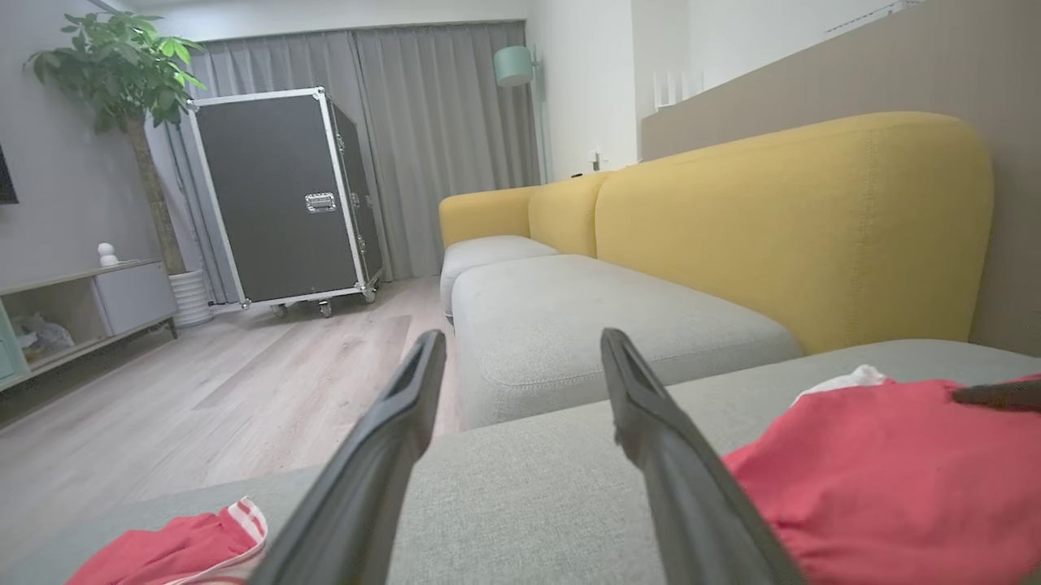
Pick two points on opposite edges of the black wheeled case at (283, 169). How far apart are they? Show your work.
Actual span ≈ 116.6 cm
Edges: (267, 92), (312, 301)
Apparent span = √((312 - 267)² + (301 - 92)²) = 214 px
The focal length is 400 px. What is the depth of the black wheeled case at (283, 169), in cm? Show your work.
Distance = focal length · actual span / apparent span = 400 · 116.6 / 214 = 217.9 cm
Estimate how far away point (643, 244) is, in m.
1.26
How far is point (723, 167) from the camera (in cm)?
87.4
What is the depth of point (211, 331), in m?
2.44
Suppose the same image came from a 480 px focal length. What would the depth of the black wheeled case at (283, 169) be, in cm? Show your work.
Distance = focal length · actual span / apparent span = 480 · 116.6 / 214 = 261.5 cm
